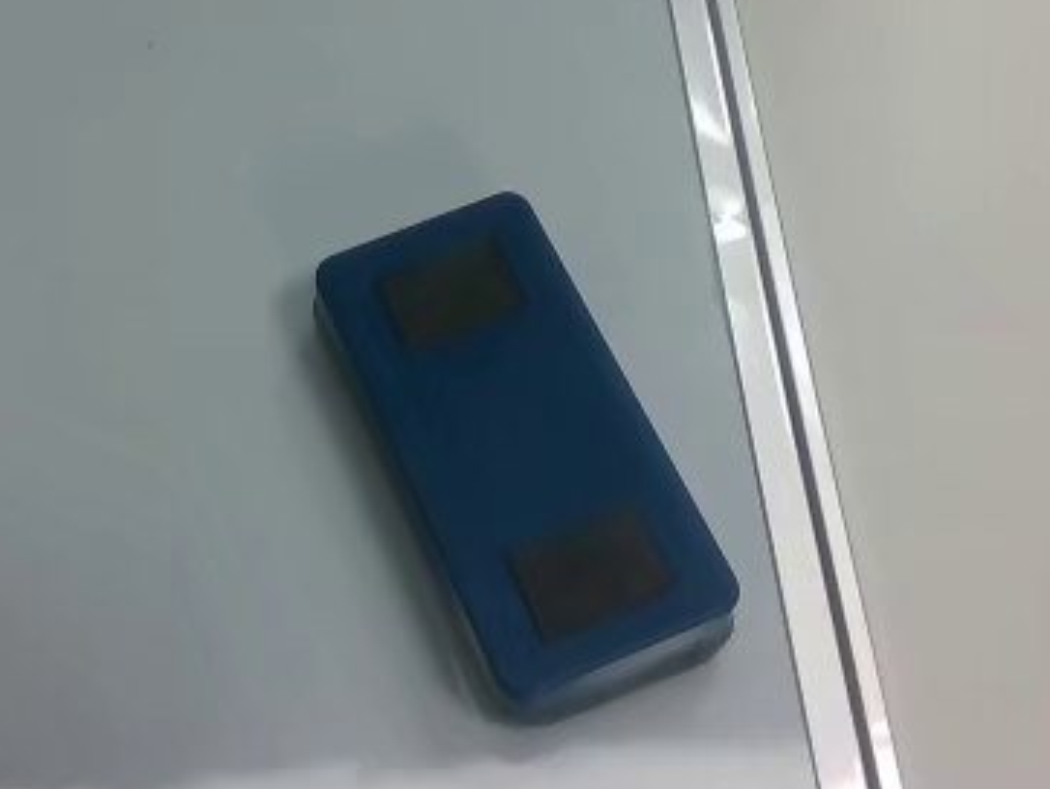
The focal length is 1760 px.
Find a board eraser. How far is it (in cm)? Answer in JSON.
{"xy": [529, 453], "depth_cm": 38.1}
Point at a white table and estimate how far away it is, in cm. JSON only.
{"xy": [996, 50], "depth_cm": 48.3}
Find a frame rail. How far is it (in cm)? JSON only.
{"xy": [706, 137], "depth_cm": 46.6}
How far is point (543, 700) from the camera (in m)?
0.357
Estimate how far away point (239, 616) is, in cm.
39.0
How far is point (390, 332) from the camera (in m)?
0.397
